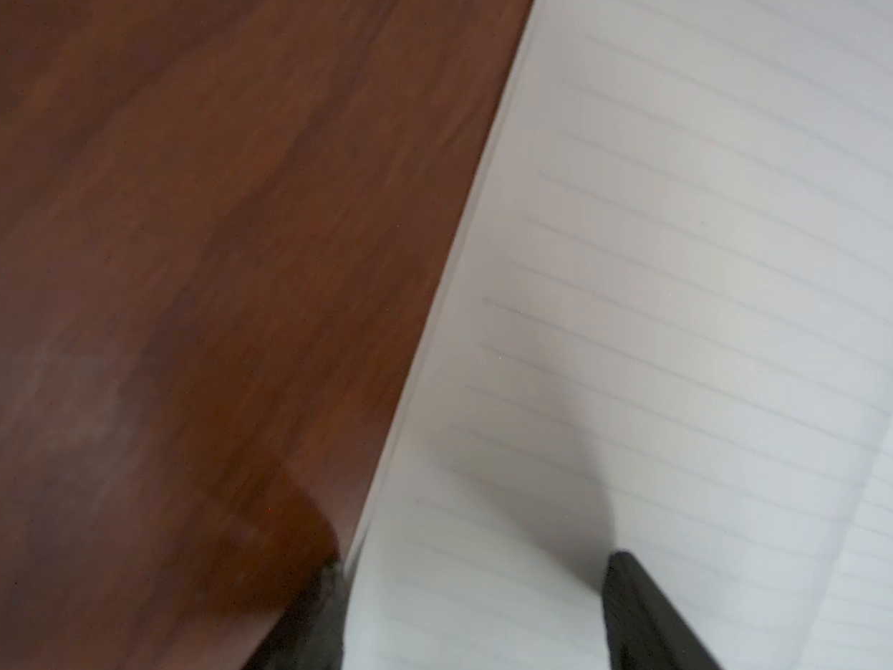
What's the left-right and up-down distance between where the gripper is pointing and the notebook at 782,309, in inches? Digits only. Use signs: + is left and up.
[-2.4, 1.6]
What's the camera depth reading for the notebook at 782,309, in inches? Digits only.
3.9
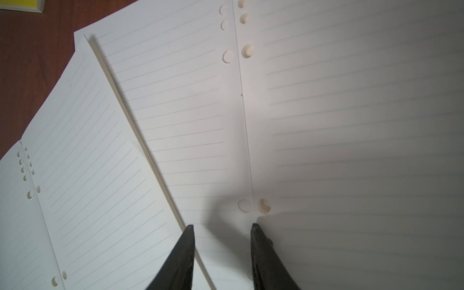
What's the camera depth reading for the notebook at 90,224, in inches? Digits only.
5.5
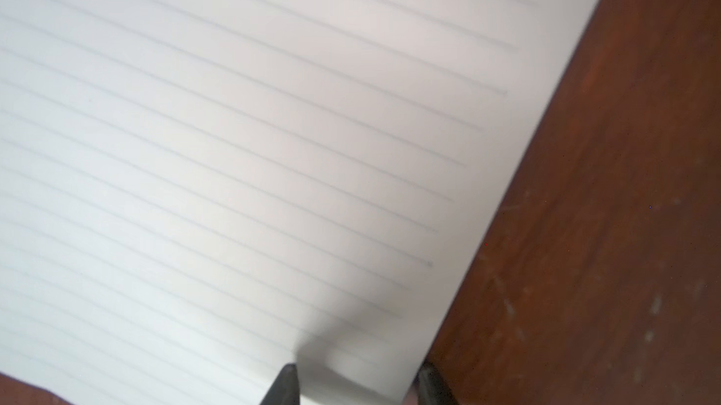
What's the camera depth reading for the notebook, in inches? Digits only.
3.2
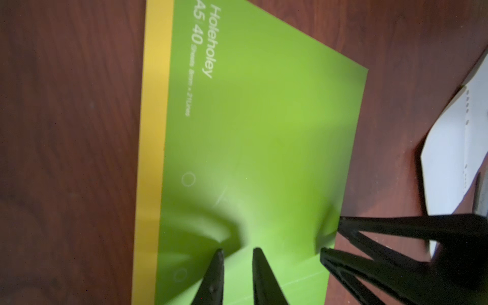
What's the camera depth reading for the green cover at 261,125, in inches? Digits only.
3.9
